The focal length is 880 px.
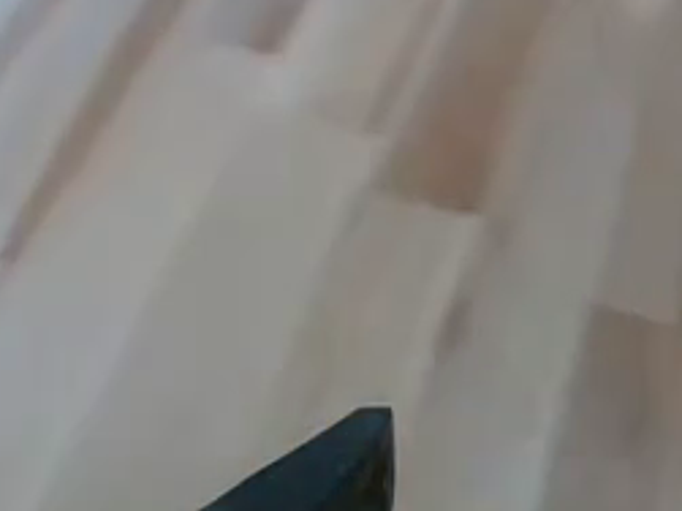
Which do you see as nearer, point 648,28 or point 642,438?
point 642,438

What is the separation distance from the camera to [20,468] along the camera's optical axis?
0.269 m

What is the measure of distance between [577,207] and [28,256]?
0.184 metres

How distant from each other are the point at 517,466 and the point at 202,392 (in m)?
0.099

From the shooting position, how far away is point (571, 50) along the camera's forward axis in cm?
34.6

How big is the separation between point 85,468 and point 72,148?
0.118m

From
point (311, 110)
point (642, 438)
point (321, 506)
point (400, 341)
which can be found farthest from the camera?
point (311, 110)

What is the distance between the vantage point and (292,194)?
0.316m

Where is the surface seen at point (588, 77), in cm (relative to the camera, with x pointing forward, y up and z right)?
(33.9, 7.0, 9.7)

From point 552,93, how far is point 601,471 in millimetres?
150

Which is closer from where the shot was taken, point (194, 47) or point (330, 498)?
point (330, 498)

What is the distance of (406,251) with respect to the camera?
30.1 cm

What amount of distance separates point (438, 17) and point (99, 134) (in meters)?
0.136

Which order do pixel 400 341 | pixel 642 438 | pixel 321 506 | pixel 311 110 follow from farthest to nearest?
pixel 311 110 → pixel 400 341 → pixel 642 438 → pixel 321 506

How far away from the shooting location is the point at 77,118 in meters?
0.336

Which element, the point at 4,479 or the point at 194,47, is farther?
the point at 194,47

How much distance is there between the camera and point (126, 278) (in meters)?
0.301

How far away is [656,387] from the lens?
26.9 centimetres

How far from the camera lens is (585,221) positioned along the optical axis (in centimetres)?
30.4

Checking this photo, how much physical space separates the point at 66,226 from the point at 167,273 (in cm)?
3.8

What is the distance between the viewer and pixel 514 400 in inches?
10.63

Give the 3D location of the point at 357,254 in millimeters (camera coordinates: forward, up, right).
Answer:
(301, 0, 7)

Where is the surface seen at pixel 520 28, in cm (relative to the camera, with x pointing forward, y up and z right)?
(35.3, 9.2, 7.3)
